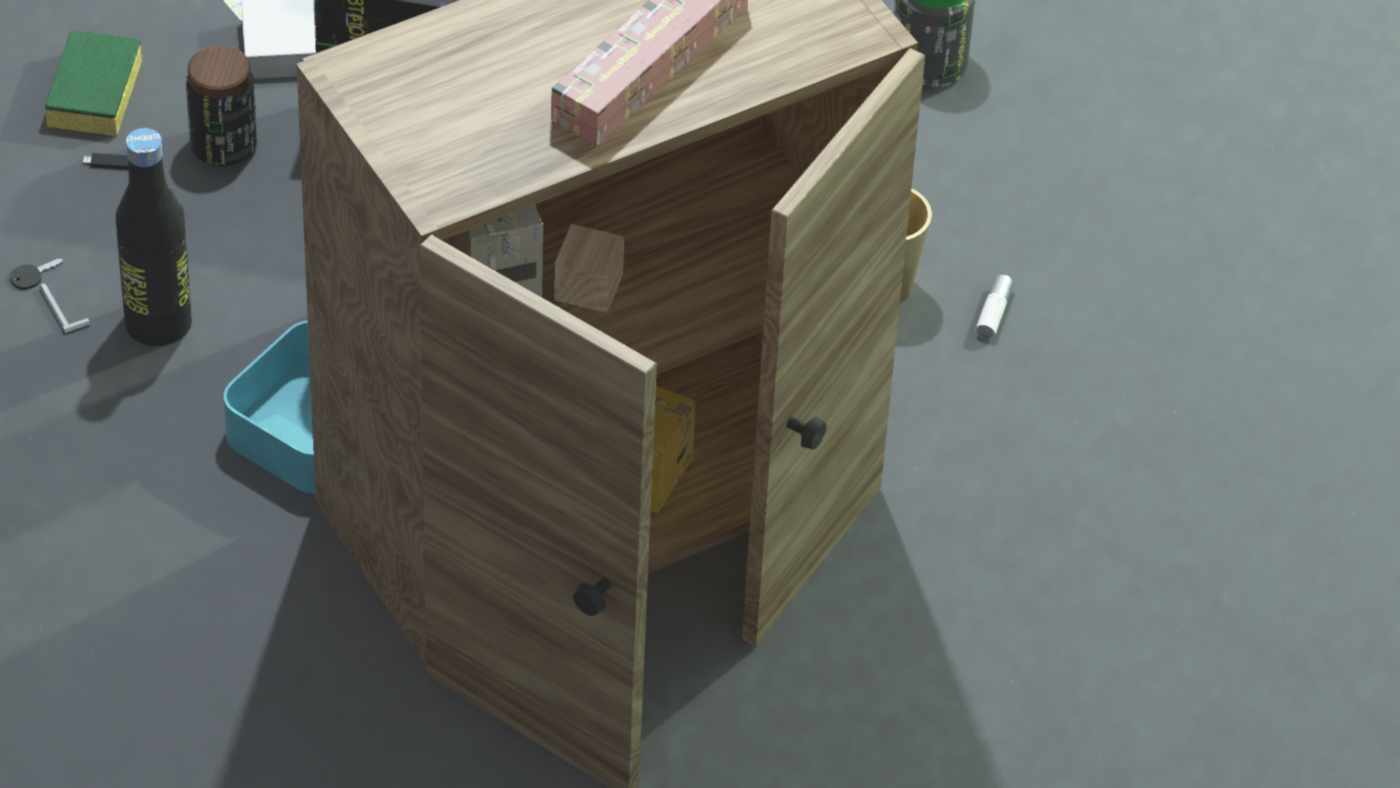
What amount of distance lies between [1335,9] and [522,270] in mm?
1163

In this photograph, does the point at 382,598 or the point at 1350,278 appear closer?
the point at 382,598

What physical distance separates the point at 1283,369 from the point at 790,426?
618mm

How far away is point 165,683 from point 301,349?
0.373 metres

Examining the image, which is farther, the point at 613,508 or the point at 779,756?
the point at 779,756

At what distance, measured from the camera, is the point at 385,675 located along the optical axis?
12.520 feet

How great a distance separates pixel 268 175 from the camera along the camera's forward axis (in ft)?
13.764

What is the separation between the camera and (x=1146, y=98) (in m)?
4.303

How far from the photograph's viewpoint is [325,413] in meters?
3.815

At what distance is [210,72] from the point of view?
4.133m

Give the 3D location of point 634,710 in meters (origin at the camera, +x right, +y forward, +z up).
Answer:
(-0.053, 3.651, -0.255)

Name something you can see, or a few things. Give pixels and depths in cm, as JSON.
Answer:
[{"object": "box", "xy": [277, 35], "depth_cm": 427.3}, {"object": "hex key", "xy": [59, 313], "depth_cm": 406.5}]

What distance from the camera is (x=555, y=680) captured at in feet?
12.108

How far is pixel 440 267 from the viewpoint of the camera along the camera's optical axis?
11.220 ft

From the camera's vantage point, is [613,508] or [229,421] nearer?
[613,508]

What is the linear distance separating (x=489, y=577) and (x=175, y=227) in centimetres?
50.9

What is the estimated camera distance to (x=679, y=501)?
3935mm

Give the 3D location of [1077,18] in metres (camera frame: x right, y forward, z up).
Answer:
(0.364, 4.372, 0.362)
